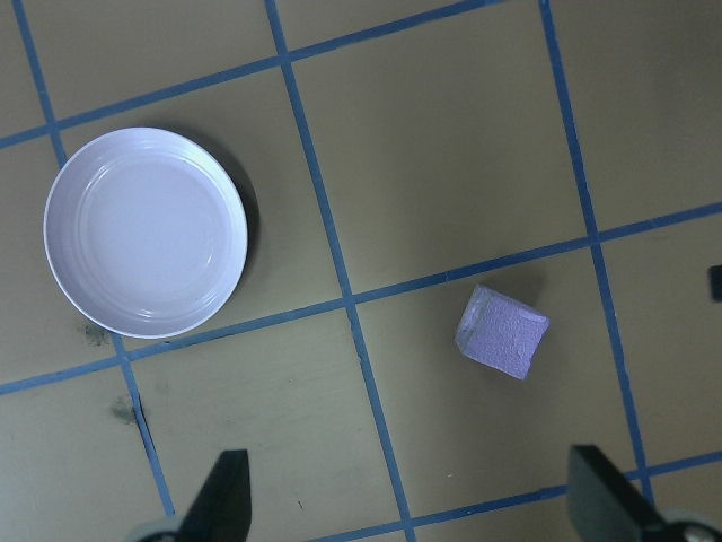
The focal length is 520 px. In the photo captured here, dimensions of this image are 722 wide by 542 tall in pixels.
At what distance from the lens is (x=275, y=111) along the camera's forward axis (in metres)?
0.50

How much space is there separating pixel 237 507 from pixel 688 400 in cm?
51.1

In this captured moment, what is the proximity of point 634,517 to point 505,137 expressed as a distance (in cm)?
42.2

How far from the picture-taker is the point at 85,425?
54.3cm

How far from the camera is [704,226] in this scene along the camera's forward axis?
1.589 ft

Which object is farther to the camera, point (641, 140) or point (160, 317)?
point (160, 317)

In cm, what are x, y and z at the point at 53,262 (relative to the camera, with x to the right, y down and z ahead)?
(-30.1, -0.5, 50.0)

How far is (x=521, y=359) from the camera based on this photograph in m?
0.45

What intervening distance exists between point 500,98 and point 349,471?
39.4 cm

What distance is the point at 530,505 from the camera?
0.52 m

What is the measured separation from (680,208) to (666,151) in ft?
0.18

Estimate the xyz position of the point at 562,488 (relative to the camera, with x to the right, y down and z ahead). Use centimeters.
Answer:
(19.5, 22.0, 52.0)

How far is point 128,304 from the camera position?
0.52 m

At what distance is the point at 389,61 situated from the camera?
0.49 meters

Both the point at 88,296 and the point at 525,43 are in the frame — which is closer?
the point at 525,43

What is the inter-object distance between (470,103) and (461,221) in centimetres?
11.0

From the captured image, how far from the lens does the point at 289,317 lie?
1.699ft

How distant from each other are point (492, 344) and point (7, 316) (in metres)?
0.49

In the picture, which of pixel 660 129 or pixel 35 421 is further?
pixel 35 421

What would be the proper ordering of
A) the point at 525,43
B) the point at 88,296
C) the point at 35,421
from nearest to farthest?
the point at 525,43 < the point at 88,296 < the point at 35,421

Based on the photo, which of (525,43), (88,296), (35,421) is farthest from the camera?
(35,421)

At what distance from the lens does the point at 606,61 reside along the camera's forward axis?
0.47 m

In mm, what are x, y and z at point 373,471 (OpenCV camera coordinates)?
(7, 207, 530)
